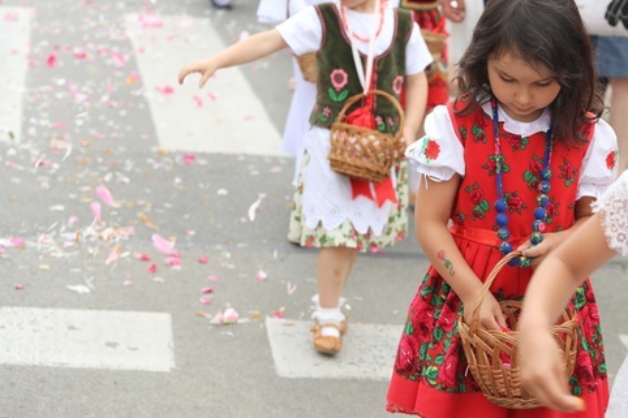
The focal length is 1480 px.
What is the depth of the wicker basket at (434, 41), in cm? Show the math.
Edges: (432, 30), (432, 55)
Actual size: about 12.5 cm
Size in pixels = 55 - 30 = 25 px
Depth = focal length * actual size / size in pixels = 1480 * 12.5 / 25 = 740.0 cm
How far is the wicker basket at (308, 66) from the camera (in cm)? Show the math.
Edges: (310, 52), (310, 82)
Actual size: about 12.1 cm
Size in pixels = 82 - 52 = 30 px
Depth = focal length * actual size / size in pixels = 1480 * 12.1 / 30 = 596.9 cm
